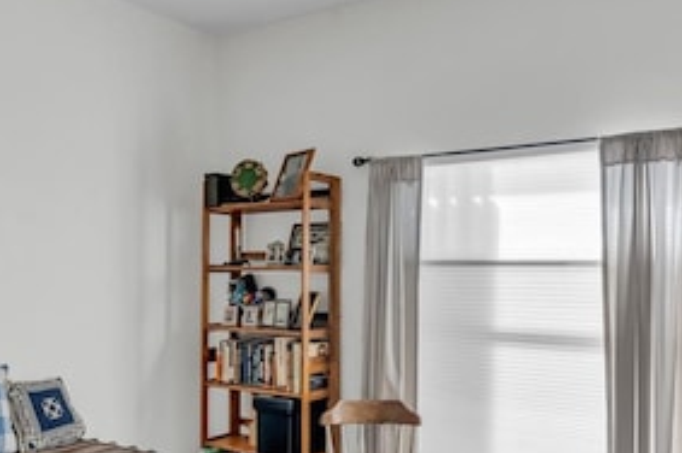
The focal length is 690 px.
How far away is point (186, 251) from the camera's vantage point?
4129 millimetres

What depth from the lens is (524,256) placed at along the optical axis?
3.21 metres

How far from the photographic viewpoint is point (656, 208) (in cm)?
280

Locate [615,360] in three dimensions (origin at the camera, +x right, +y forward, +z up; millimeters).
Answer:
(1145, 2842, -564)

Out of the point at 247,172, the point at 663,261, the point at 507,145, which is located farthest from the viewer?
the point at 247,172

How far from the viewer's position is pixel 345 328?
12.1 ft

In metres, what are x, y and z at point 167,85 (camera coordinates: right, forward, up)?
(-1.00, 4.06, 0.80)

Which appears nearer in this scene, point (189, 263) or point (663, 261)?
point (663, 261)

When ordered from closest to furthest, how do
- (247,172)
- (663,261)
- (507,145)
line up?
(663,261), (507,145), (247,172)

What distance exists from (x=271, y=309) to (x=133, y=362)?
31.9 inches

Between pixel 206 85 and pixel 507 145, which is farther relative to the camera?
pixel 206 85

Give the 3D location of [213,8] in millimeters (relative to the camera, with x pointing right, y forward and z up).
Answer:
(-702, 3908, 1184)

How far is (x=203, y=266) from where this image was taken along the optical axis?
3.99 meters

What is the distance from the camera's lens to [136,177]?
12.6ft

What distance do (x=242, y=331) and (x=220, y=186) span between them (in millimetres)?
834

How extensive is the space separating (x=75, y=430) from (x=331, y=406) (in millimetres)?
1295

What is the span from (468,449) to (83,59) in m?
2.75

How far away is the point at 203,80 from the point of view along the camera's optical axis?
14.1 feet

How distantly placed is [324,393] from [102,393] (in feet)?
3.82

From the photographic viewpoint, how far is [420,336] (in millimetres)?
3469

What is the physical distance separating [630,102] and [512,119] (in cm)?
52

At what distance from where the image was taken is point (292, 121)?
4.00 meters
